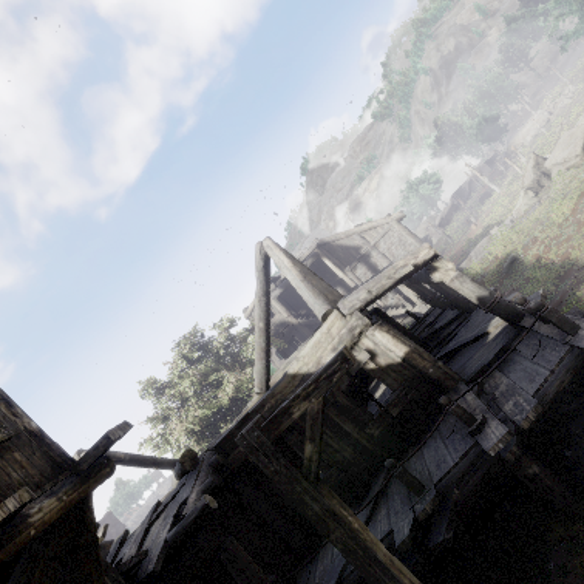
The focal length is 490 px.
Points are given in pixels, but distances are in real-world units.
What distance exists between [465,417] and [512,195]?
133 ft

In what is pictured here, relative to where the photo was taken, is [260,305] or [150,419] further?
[150,419]

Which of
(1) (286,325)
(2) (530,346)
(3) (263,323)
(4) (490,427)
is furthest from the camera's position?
(1) (286,325)

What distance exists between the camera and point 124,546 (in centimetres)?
1185

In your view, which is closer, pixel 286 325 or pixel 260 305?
pixel 260 305

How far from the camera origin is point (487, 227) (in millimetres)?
43922

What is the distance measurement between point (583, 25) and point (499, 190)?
1799 centimetres

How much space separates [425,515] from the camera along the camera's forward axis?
8200mm

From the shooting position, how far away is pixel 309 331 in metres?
33.8

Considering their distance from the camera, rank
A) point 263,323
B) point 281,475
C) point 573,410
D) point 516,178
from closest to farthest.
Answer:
point 281,475
point 573,410
point 263,323
point 516,178

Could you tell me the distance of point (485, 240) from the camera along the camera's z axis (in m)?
33.5

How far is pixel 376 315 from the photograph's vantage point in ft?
49.4

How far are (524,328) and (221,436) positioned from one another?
285 inches

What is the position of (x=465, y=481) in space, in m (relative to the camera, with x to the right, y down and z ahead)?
(2.89, 3.12, 8.39)

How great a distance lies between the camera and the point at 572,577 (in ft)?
24.0

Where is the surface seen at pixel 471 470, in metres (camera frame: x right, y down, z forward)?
(3.01, 2.96, 8.45)

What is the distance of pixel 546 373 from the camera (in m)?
8.30

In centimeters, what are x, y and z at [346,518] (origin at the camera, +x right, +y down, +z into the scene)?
(56, 230, 518)

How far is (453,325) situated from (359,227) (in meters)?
20.1

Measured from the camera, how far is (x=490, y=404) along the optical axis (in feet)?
30.6

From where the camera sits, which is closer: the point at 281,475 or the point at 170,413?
the point at 281,475

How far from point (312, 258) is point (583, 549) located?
26.7 metres

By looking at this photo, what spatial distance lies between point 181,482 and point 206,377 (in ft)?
56.2
